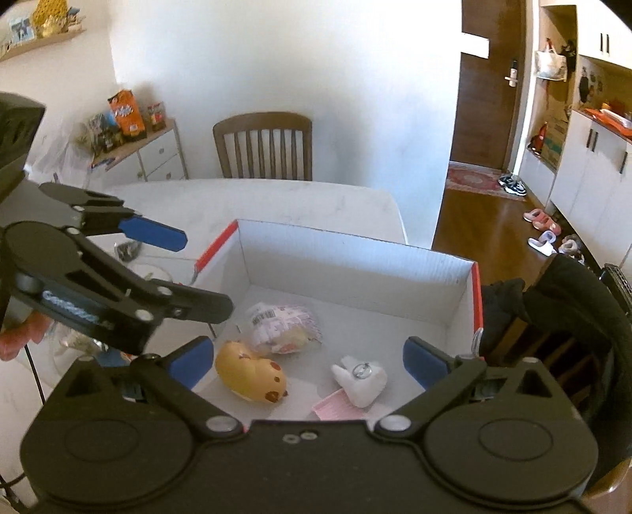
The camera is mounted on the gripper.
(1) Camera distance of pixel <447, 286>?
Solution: 295 mm
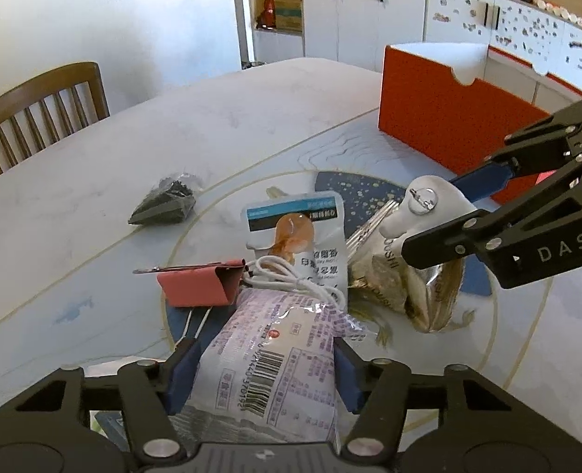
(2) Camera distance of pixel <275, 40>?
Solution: 2646 mm
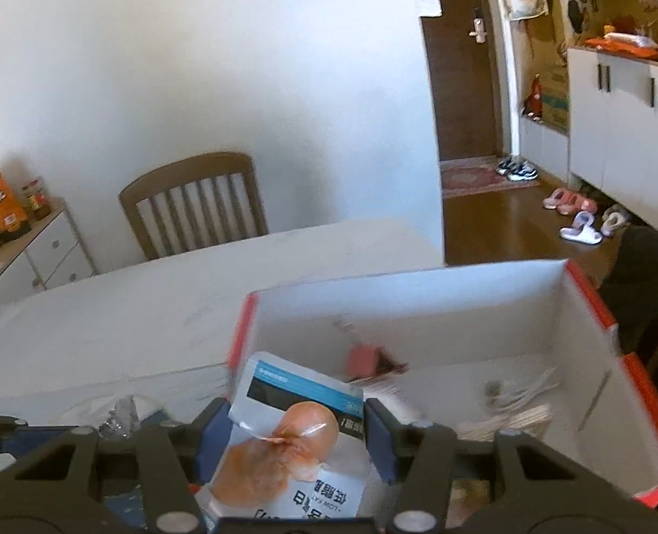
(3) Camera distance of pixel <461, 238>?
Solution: 2056 mm
